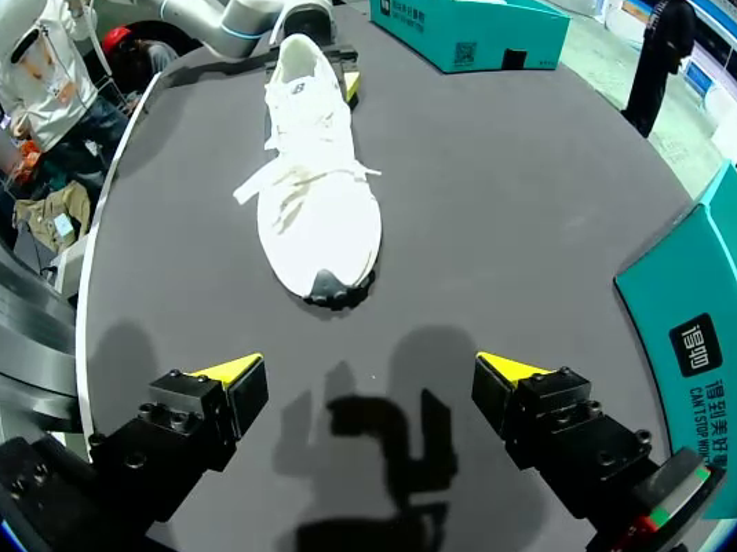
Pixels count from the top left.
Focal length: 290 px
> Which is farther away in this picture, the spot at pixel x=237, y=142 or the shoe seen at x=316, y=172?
the spot at pixel x=237, y=142
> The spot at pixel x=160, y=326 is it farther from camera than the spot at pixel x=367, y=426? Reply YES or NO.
YES
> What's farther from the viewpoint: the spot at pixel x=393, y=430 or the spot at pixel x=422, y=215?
the spot at pixel x=422, y=215
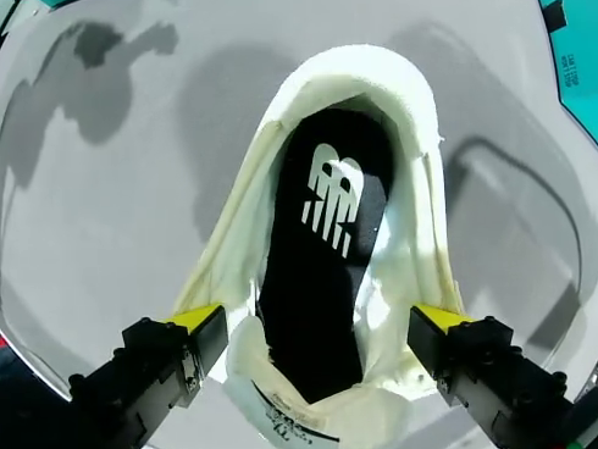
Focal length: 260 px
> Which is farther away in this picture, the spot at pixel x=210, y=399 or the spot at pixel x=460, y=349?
the spot at pixel x=210, y=399
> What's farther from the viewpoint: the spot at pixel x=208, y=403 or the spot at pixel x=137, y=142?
the spot at pixel x=208, y=403
